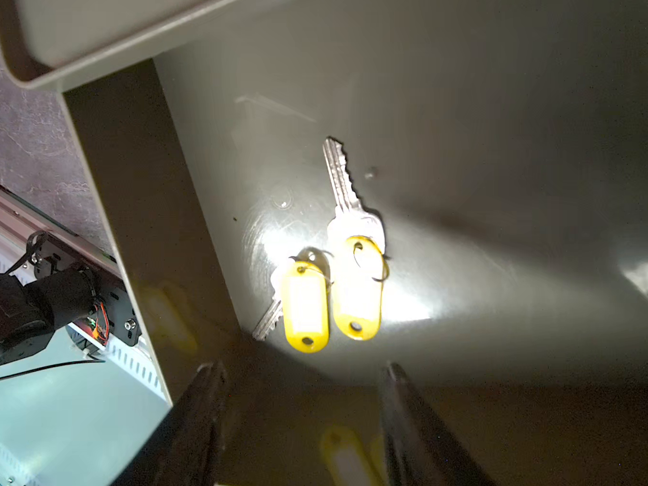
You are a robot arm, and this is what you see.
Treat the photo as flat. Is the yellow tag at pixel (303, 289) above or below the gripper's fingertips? Above
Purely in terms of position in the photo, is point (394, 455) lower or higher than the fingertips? Lower
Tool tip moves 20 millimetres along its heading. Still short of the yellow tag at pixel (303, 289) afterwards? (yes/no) Yes
